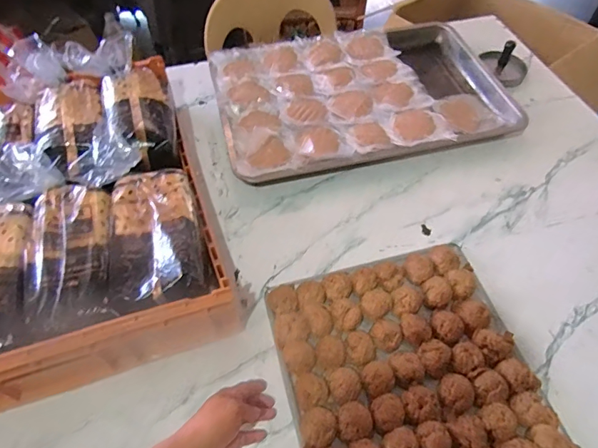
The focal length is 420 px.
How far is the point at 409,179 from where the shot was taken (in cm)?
80.2

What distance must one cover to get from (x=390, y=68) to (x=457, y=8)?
2.676ft

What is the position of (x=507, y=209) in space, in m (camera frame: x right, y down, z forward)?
(0.374, -0.026, 0.763)

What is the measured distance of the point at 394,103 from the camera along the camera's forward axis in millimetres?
864

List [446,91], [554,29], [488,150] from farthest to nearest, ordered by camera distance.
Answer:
[554,29], [446,91], [488,150]

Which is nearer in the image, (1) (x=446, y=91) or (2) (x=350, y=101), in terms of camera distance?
(2) (x=350, y=101)

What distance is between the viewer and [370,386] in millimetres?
566

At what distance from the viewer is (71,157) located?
0.676m

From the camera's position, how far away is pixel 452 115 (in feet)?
2.962

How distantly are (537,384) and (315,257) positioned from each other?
13.98 inches

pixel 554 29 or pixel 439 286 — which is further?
pixel 554 29

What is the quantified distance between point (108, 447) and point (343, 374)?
0.313 meters

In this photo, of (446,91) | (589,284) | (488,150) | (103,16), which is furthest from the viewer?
(103,16)

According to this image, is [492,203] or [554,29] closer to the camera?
[492,203]

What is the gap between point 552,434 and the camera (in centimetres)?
52.7

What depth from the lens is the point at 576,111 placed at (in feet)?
3.061

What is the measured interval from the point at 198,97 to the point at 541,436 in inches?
34.50

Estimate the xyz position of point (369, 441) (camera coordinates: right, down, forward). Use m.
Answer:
(0.088, 0.272, 0.529)

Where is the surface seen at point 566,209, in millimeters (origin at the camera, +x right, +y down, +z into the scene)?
(479, -26, 758)

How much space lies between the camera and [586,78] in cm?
132.8

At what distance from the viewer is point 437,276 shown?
2.154ft

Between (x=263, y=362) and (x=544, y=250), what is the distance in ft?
1.631

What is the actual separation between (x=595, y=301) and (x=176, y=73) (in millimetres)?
957
